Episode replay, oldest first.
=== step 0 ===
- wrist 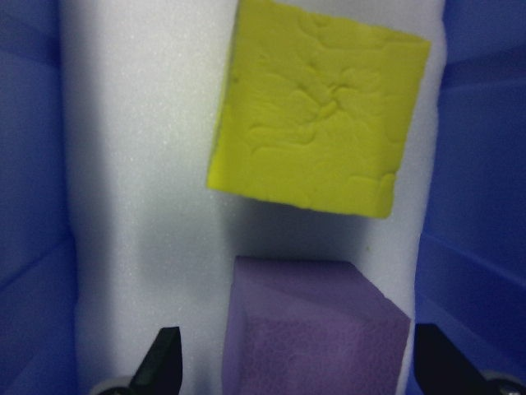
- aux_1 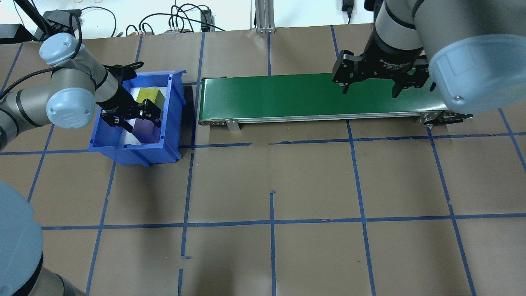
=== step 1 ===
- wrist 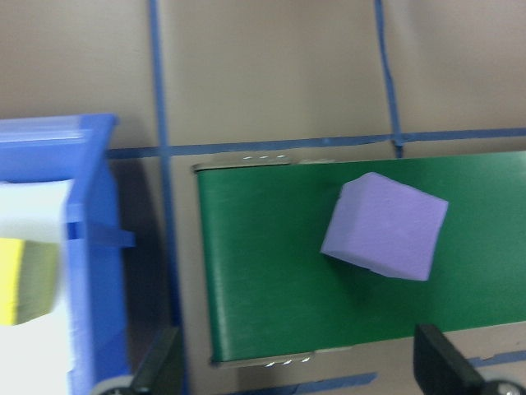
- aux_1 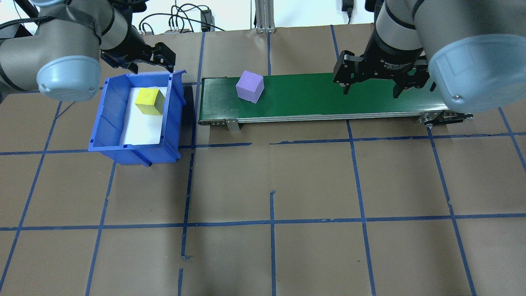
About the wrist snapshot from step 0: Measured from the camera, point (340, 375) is 13 cm away.
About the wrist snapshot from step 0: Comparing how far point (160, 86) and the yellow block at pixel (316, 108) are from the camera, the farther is point (160, 86).
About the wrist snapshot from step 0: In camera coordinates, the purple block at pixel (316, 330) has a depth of 13 cm.
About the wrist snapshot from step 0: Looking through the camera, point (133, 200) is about 17 cm away.
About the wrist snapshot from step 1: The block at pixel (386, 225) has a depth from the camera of 28 cm.
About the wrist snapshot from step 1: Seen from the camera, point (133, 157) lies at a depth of 38 cm.
